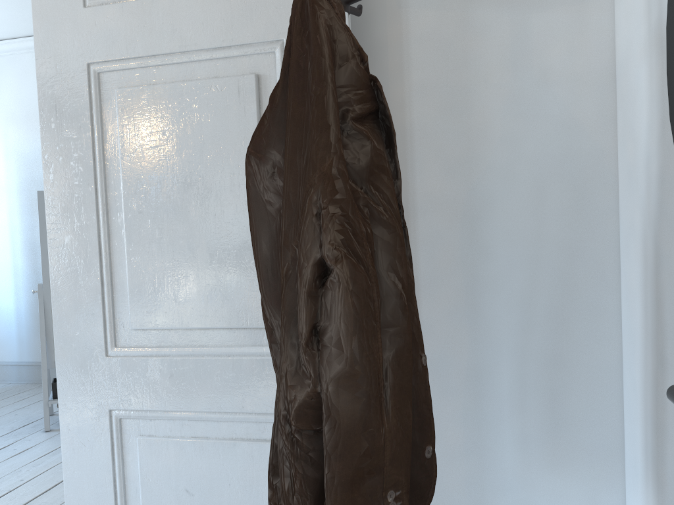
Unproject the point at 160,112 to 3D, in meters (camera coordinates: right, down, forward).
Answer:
(-0.35, -0.30, 1.16)

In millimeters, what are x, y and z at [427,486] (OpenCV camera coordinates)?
(120, 296, 772)

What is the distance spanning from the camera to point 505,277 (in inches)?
44.1

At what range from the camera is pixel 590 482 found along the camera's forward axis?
3.63ft

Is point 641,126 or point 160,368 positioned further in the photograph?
point 160,368

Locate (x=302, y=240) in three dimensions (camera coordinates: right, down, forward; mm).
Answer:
(-40, -26, 672)

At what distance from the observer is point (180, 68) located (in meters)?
1.16

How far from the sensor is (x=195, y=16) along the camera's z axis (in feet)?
3.73

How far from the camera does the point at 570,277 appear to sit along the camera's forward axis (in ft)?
3.59

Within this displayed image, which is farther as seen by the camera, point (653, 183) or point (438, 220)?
point (438, 220)

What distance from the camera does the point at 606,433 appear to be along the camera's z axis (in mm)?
1095

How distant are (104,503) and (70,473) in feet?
0.32

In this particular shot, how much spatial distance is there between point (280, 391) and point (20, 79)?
16.7 ft

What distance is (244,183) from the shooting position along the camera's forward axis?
113 centimetres

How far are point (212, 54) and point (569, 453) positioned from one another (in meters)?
1.03

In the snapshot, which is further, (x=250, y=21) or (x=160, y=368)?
(x=160, y=368)

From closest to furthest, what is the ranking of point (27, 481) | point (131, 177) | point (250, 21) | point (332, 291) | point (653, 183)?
1. point (332, 291)
2. point (653, 183)
3. point (250, 21)
4. point (131, 177)
5. point (27, 481)

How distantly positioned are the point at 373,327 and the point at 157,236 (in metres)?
0.65

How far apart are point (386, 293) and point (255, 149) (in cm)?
27

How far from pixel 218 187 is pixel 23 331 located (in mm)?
4528

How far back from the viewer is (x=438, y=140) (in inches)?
44.6

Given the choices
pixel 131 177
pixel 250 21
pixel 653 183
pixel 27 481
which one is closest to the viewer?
pixel 653 183

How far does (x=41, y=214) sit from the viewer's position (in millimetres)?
3738
